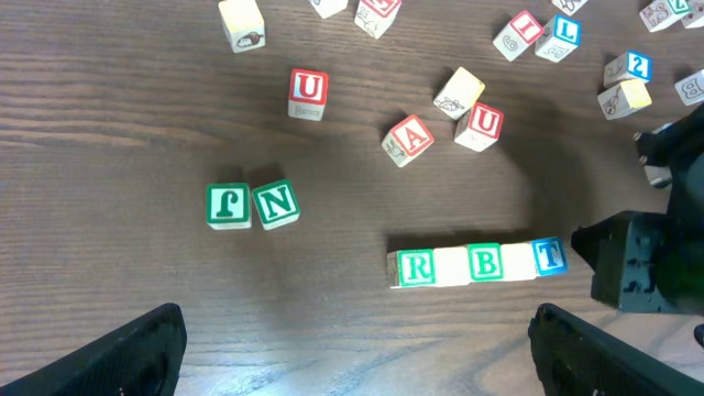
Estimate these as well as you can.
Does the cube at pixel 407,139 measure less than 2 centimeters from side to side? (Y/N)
N
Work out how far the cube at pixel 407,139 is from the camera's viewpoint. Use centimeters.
29.9 centimeters
